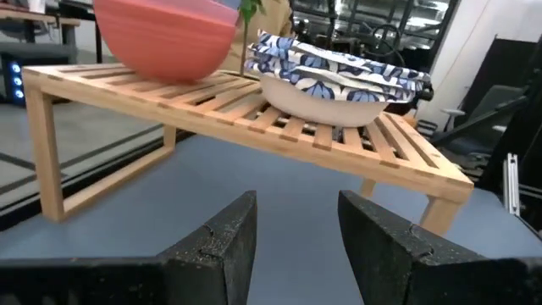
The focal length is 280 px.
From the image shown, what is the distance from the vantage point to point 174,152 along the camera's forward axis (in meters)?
0.539

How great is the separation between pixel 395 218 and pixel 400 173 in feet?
0.475

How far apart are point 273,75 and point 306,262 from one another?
22.6 centimetres

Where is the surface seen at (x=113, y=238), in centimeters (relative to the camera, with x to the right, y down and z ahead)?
(-17.8, 9.3, 30.3)

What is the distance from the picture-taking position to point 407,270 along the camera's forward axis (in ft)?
0.201

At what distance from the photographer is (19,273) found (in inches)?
1.37

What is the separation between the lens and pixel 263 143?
22.5cm

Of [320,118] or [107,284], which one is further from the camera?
[320,118]

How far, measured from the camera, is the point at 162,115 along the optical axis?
23.3 centimetres

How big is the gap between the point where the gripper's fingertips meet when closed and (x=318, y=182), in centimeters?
45.6

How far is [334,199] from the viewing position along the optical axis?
50.3 centimetres

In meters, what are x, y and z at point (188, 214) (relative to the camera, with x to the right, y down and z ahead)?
(-0.115, 0.081, 0.372)

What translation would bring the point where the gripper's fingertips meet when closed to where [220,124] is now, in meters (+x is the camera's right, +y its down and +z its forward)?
(-0.053, -0.044, 0.116)

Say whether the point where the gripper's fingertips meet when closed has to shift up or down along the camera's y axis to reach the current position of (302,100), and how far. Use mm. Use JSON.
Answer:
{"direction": "up", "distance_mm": 69}

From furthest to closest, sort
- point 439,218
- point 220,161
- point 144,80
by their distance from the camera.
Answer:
point 220,161
point 144,80
point 439,218

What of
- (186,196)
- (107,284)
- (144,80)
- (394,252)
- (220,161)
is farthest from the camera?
(220,161)

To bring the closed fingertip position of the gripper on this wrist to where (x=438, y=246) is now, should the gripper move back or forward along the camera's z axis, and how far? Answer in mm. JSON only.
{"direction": "back", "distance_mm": 47}

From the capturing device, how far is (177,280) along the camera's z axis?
3.7 cm

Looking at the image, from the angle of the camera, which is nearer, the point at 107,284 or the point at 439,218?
the point at 107,284

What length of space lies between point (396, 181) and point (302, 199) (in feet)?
0.899

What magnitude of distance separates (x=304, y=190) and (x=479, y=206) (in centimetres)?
43.6

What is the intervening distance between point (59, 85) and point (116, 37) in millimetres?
67

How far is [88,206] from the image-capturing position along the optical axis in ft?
1.134

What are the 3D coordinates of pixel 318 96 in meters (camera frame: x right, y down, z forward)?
(0.038, -0.050, 0.235)

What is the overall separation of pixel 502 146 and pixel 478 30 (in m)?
3.939

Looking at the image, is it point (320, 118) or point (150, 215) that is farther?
point (150, 215)

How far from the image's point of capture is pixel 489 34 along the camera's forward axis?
11.787 feet
